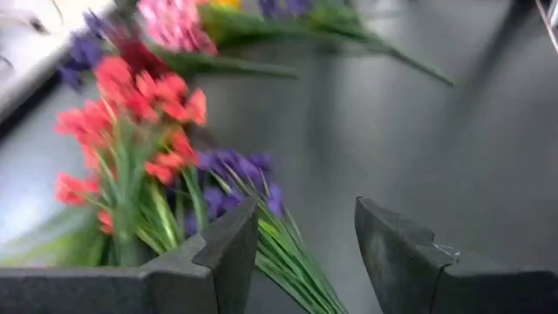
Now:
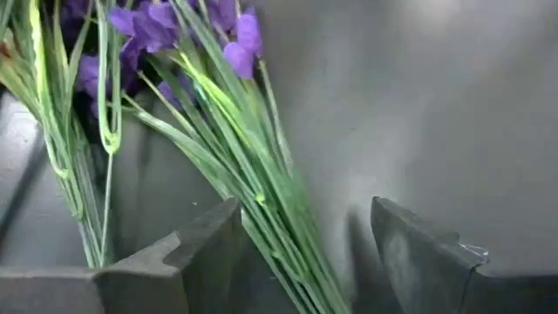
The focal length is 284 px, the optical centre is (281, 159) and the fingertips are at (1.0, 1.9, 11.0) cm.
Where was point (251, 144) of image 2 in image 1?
[289, 249]
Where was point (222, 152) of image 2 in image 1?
[275, 260]
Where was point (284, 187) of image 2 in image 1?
[311, 270]
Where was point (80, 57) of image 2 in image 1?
[181, 218]
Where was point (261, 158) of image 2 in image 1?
[296, 255]
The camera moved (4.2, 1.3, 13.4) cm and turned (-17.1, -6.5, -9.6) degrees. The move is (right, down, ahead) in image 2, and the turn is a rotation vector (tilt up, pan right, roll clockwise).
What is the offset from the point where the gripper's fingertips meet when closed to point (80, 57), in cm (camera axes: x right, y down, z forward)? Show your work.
Match in image 1: (181, 218)
Lens distortion: small
Corrected for the turn = (181, 218) rotated by (17.1, 6.5, 9.6) degrees = (216, 118)
Parallax in x = 216 - 80 = 136 px
Pixels from centre = 216 - 281 = -65 px
Depth = (focal length × move right - pixels from centre × move ahead) / parallax = (284 × 4.2 - (-65) × 13.4) / 136 = (1192.8 - (-871)) / 136 = 2063.8 / 136 = 15.2 cm
Right of the camera ≈ -11.0 cm
Down from the camera ≈ -5.5 cm
From the fingertips = (right, down, depth) - fingertips = (-11.0, -5.5, 15.2) - (1.0, 1.9, 11.0) = (-12.0, -7.4, 4.2) cm
Between the fingers? no
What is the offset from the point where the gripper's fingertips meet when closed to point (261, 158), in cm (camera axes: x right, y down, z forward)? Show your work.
Match in image 1: (296, 255)
Lens distortion: small
Corrected for the turn = (296, 255) rotated by (17.1, 6.5, 9.6) degrees = (318, 171)
Parallax in x = 318 - 261 = 57 px
Pixels from centre = 318 - 281 = 37 px
Depth = (focal length × move right - pixels from centre × move ahead) / parallax = (284 × 4.2 - 37 × 13.4) / 57 = (1192.8 - 495.8) / 57 = 697 / 57 = 12.2 cm
Right of the camera = (x - centre x) × depth / focal length = (261 - 281) × 12.2 / 284 = -0.9 cm
Down from the camera = (y - centre y) × depth / focal length = (158 - 159) × 12.2 / 284 = 0.0 cm
From the fingertips = (right, down, depth) - fingertips = (-0.9, 0.0, 12.2) - (1.0, 1.9, 11.0) = (-1.9, -1.9, 1.2) cm
Between the fingers? no
